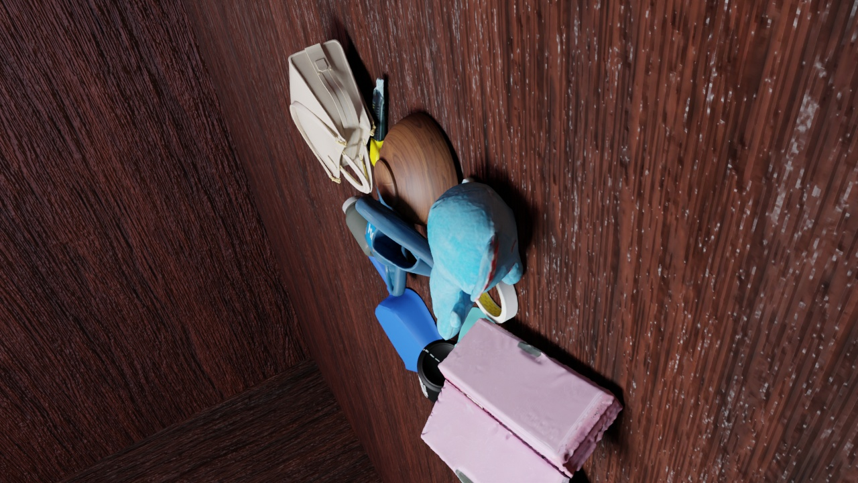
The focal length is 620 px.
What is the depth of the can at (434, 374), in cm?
95.8
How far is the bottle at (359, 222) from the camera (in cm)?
108.7
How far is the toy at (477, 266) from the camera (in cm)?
66.5
